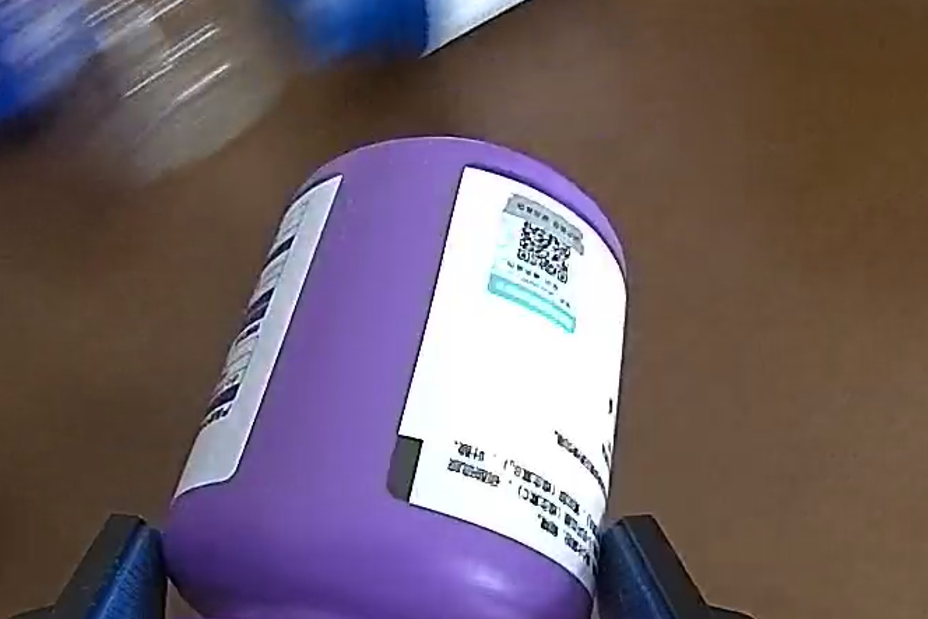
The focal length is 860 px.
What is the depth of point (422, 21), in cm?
23.4
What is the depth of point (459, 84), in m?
0.253
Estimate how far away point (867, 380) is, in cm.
16.2
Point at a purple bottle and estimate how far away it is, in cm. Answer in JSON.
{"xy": [392, 488], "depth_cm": 9.6}
